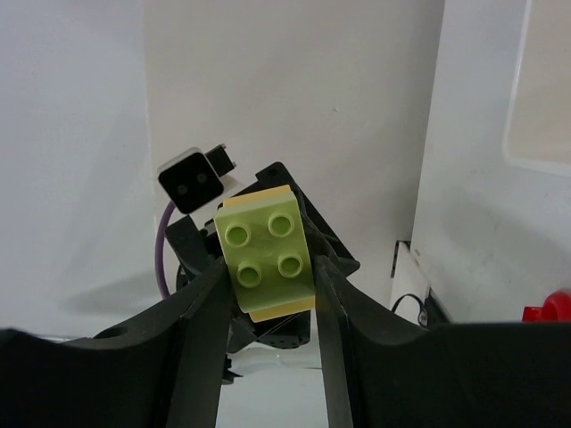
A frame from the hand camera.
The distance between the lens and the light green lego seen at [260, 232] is 13.6 centimeters.
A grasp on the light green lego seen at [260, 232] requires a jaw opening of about 3.2 centimeters.
